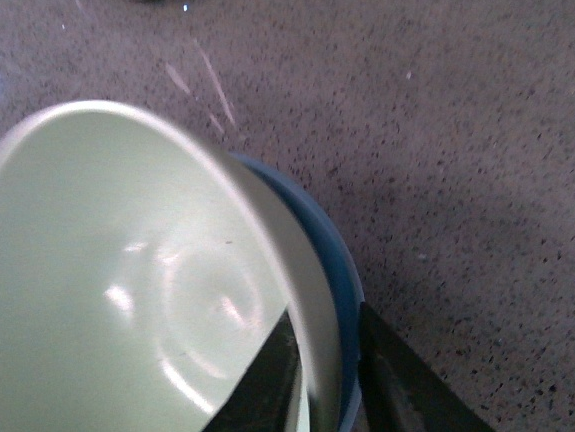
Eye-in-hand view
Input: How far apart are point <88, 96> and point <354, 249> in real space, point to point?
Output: Approximately 21.0 centimeters.
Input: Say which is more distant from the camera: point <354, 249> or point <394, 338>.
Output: Point <354, 249>.
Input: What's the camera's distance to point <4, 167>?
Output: Approximately 12.1 centimeters.
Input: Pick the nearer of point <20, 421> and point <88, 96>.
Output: Point <20, 421>.
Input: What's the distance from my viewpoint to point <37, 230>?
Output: Approximately 14.2 centimeters.
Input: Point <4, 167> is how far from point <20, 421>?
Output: Approximately 9.0 centimeters.
